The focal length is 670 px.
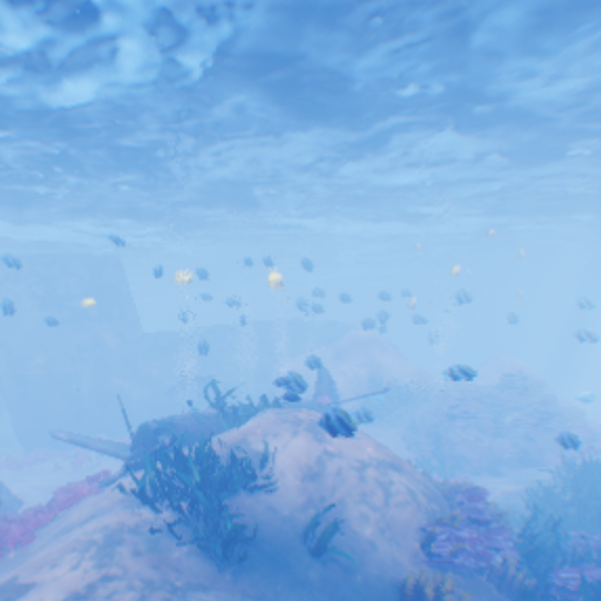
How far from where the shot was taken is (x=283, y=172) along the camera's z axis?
1198 inches

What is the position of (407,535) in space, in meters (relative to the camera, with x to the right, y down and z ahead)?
(1.90, 4.42, 12.69)

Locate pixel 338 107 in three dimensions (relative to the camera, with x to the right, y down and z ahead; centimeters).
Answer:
(96, -600, 2266)

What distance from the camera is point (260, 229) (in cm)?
4479

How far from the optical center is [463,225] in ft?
157

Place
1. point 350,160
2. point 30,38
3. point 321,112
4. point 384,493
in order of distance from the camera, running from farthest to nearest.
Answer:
point 350,160 → point 321,112 → point 30,38 → point 384,493

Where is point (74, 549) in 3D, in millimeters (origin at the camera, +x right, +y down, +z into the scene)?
(-3804, 4204, 10432)

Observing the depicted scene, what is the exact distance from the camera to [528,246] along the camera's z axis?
61131mm

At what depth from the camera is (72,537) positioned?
1101 centimetres

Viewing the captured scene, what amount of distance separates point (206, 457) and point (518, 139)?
20.2 m

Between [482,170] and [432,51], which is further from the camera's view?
[482,170]

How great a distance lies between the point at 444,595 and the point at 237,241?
40613mm

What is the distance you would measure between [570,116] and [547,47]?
6756 mm

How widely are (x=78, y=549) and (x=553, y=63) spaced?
1798cm

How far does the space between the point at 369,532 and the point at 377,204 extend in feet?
92.5

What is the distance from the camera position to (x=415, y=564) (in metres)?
12.2

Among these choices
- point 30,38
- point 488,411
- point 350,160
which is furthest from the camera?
point 488,411

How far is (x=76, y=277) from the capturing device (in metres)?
38.8

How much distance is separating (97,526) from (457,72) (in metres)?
16.0

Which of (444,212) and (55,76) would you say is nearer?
(55,76)

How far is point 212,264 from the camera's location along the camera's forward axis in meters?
63.0

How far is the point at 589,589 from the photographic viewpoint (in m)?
12.8

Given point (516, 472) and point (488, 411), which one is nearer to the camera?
point (516, 472)
